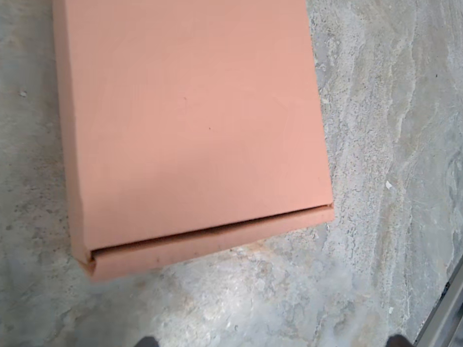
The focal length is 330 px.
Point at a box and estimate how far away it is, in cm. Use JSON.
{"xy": [188, 53], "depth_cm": 12.2}
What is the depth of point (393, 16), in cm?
28.9
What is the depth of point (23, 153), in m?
0.123
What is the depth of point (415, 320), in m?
0.249
